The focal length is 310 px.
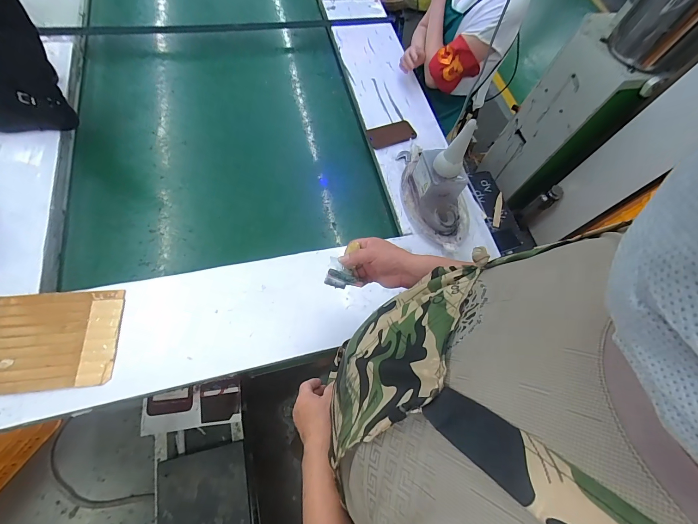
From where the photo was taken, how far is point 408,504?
0.193 m

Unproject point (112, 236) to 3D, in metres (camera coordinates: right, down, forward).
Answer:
(-0.616, -0.067, 0.806)

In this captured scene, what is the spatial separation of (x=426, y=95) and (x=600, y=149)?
0.860m

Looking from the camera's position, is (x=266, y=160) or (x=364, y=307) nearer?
(x=364, y=307)

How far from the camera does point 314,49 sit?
3.968 ft

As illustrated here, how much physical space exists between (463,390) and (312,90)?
3.748 ft

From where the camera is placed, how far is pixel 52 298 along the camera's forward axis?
66.4 cm

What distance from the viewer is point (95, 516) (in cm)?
114.9

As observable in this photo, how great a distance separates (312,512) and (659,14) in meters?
1.750

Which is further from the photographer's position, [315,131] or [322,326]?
[315,131]

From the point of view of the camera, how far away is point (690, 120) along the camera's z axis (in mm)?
1163

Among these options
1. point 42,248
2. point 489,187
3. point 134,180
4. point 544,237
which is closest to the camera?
point 42,248

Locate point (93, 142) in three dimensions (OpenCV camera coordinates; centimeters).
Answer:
(-75.3, -35.3, 91.0)

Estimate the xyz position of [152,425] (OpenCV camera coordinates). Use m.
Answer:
(-0.630, 0.523, 0.993)

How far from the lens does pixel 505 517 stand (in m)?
0.149

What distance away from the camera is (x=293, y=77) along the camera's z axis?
1.115m

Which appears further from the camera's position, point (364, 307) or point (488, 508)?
point (364, 307)

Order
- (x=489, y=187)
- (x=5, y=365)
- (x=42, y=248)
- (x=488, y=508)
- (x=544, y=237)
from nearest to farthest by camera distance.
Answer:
(x=488, y=508) < (x=5, y=365) < (x=42, y=248) < (x=489, y=187) < (x=544, y=237)

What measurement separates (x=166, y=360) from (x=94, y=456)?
0.998 m

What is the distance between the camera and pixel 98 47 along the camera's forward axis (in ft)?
3.559

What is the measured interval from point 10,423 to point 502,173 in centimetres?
205.9

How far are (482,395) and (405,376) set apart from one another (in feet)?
0.253

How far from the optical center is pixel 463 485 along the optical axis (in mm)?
170
